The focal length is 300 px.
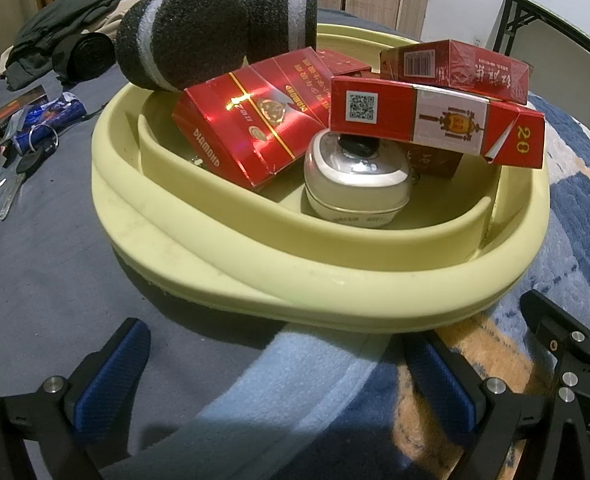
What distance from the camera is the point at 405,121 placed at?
0.090m

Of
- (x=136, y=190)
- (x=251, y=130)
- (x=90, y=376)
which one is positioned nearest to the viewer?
(x=90, y=376)

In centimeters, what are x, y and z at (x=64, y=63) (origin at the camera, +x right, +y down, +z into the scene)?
(-24.1, -18.9, 20.4)

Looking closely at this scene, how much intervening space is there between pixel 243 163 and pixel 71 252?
9.2cm

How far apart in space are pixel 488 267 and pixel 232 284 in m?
0.068

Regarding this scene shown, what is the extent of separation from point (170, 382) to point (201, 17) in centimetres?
15.8

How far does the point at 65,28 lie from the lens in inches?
9.50

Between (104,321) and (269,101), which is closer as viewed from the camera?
(104,321)

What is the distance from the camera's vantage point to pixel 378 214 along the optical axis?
0.108 m

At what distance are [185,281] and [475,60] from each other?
138mm

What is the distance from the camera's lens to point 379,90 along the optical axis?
0.283 ft

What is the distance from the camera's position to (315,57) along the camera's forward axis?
145mm

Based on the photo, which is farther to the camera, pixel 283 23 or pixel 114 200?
pixel 283 23

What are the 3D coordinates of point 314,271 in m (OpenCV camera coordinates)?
(0.005, 0.007, 0.070)

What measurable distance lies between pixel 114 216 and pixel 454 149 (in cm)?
11.7

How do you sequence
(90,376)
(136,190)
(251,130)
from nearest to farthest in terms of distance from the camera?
(90,376), (136,190), (251,130)

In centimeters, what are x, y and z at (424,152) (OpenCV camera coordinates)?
(5.8, -3.8, 12.0)

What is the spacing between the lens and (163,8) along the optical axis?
0.094 metres

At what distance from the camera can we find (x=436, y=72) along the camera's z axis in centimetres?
10.3

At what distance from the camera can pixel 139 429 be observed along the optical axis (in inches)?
3.03

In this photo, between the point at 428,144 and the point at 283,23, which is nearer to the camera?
the point at 428,144

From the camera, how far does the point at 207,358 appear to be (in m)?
0.096

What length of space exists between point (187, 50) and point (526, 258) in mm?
159
